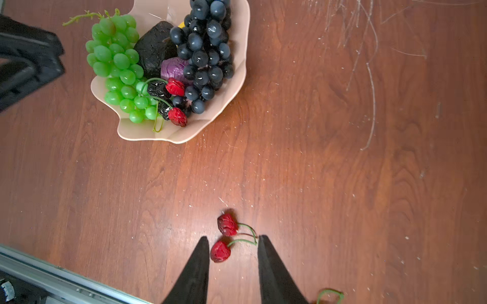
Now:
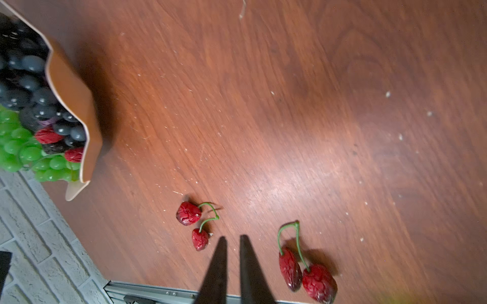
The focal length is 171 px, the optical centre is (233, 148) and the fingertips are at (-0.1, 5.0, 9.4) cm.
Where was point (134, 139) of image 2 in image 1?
[217, 137]
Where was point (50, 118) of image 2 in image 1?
[192, 81]
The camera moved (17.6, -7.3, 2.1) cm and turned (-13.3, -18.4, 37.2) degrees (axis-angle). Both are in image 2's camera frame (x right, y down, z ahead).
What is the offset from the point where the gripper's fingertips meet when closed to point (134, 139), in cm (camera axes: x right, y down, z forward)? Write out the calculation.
Match in image 1: (217, 137)
Lens distortion: small
Corrected for the turn = (217, 137) rotated by (13.3, 18.4, -37.2) degrees = (253, 93)
Parallax in x = 253 - 134 = 119 px
Pixels from centre = 253 - 233 = 20 px
Depth = (focal length · move right - pixels from centre · move ahead) / parallax = (171 · 17.6 - 20 · 2.1) / 119 = (3009.6 - 42) / 119 = 2967.6 / 119 = 24.9 cm
Right of the camera = (x - centre x) · depth / focal length = (134 - 233) · 24.9 / 171 = -14.4 cm
Down from the camera = (y - centre y) · depth / focal length = (139 - 148) · 24.9 / 171 = -1.3 cm
Offset = (right, down, depth) - fingertips = (-14.4, -1.3, 24.9) - (-0.1, 5.0, 9.4) = (-14.3, -6.3, 15.5) cm
Would the fingertips close on that exact spot? no
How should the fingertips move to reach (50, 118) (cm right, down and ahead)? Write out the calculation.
Match in image 1: (192, 81)
Lens distortion: small
Corrected for the turn = (192, 81) rotated by (13.3, 18.4, -37.2) degrees = (197, 63)
Parallax in x = 197 - 50 = 147 px
Pixels from centre = 197 - 233 = -36 px
Depth = (focal length · move right - pixels from centre · move ahead) / parallax = (171 · 17.6 - (-36) · 2.1) / 147 = (3009.6 - (-75.6)) / 147 = 3085.2 / 147 = 21.0 cm
Right of the camera ≈ -22.5 cm
Down from the camera ≈ -3.5 cm
Offset = (right, down, depth) - fingertips = (-22.5, -3.5, 21.0) - (-0.1, 5.0, 9.4) = (-22.4, -8.5, 11.6) cm
Would the fingertips close on that exact spot? no
